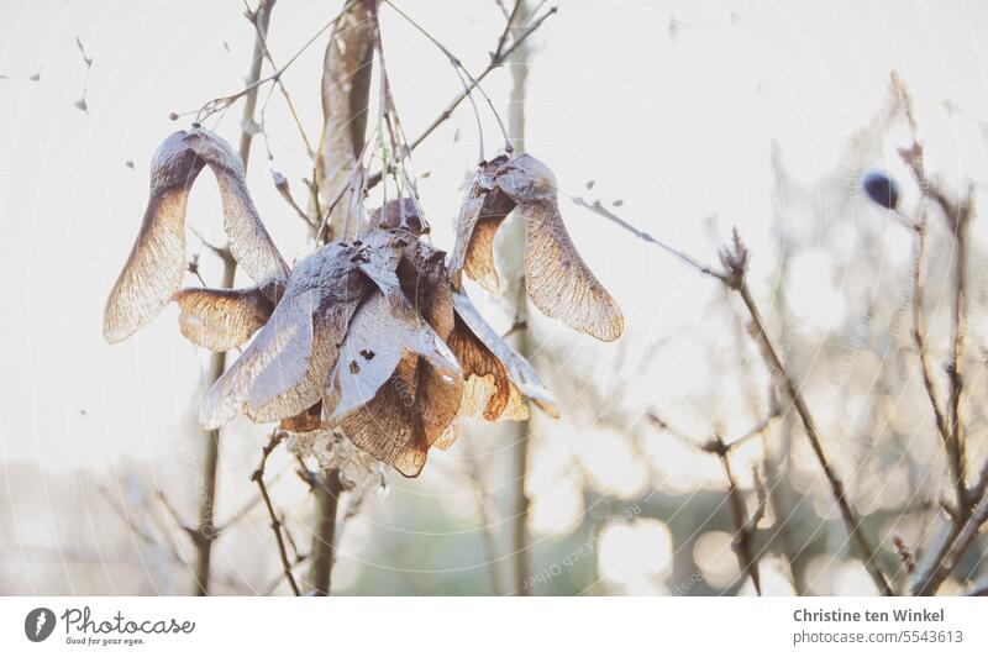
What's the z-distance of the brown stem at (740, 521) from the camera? about 37.3 cm
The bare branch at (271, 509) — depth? about 35.4 cm
